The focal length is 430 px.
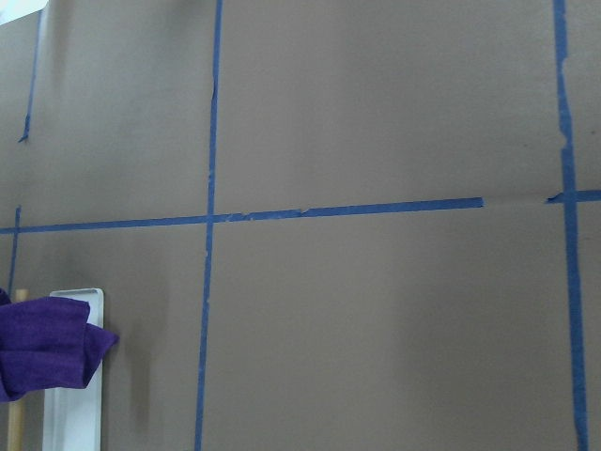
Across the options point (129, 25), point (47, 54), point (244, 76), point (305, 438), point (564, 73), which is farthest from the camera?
point (47, 54)

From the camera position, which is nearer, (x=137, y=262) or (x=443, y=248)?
(x=443, y=248)

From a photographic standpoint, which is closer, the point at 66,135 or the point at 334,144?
the point at 334,144

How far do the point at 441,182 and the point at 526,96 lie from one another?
0.111 m

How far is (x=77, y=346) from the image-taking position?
542 millimetres

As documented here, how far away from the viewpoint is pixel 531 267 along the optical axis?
394 mm

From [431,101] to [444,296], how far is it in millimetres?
201

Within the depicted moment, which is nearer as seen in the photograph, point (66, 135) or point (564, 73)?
point (564, 73)

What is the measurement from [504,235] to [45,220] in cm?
67.4

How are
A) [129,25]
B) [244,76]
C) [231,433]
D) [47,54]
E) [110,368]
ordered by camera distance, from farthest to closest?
[47,54]
[129,25]
[110,368]
[244,76]
[231,433]

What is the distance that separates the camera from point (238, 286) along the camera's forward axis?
528mm

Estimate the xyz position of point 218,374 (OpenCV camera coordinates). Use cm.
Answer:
(-10.1, 18.1, 52.4)

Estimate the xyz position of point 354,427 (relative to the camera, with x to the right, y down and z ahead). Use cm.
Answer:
(5.4, 20.8, 44.5)

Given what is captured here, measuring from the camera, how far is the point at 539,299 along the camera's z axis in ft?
1.273

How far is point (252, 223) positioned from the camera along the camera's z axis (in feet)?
1.740

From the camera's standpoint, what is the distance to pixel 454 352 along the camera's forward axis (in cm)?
41.3

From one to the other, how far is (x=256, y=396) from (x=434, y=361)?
0.676 feet

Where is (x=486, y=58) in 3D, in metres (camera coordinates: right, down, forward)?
(0.186, -0.166, 0.435)

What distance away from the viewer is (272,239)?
1.690 feet

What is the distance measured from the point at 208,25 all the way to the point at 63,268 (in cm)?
42.3

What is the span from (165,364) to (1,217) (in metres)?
0.445

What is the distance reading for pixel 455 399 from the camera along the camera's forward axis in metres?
0.407

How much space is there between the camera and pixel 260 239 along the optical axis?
1.716ft
